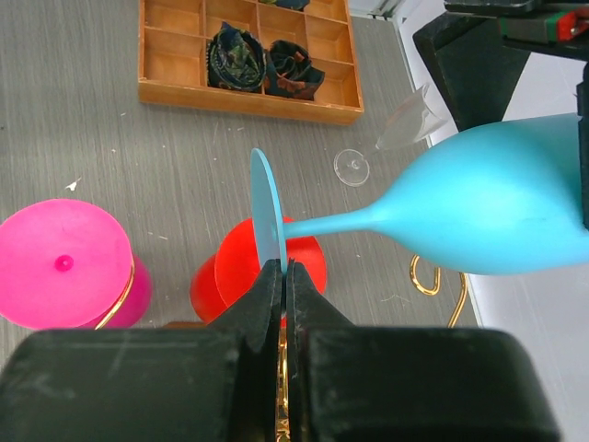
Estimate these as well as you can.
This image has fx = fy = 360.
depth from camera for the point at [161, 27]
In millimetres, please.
Roughly 548 millimetres.
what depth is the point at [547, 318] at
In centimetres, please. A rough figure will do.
About 55 centimetres.
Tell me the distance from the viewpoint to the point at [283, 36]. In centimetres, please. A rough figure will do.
Somewhere near 63 centimetres.
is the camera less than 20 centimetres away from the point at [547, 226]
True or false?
true
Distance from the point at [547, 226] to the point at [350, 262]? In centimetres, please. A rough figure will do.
My estimate is 44 centimetres.
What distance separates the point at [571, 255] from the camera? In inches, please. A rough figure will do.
The depth is 6 inches.
